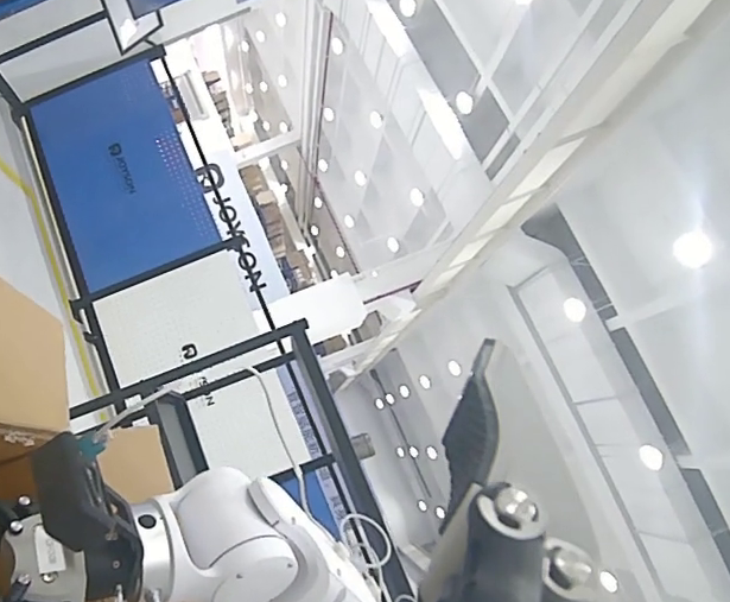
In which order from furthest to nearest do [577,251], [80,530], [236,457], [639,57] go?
[577,251] > [639,57] > [236,457] > [80,530]

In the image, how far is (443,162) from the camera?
5.873 metres

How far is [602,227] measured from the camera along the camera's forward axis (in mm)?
5610

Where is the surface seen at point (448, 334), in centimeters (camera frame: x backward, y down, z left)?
(-735.0, 40.5, -97.0)

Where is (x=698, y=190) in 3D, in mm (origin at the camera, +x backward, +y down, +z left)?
(-4902, -811, -2416)

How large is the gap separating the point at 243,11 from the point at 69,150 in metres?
1.527

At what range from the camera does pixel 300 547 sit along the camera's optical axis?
1.476ft

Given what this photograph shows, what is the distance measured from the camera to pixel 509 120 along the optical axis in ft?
17.349

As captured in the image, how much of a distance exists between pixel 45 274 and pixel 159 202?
870 millimetres

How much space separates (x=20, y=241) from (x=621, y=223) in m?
4.816

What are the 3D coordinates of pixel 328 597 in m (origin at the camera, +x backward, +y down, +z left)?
(-0.452, 0.237, 0.026)

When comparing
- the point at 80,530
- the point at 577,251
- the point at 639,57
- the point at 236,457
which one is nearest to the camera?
the point at 80,530

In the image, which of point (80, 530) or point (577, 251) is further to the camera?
point (577, 251)

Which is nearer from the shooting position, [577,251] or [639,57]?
[639,57]

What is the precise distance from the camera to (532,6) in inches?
198.25

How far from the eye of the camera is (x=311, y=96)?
5.877 meters

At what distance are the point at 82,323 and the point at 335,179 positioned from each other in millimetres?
3857

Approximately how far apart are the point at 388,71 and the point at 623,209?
2.345 m

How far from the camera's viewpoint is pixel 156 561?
379 millimetres

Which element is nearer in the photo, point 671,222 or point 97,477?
point 97,477

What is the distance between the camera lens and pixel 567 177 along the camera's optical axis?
546.2cm

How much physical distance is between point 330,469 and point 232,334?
37.19 inches

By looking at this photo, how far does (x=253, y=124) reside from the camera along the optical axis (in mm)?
5810
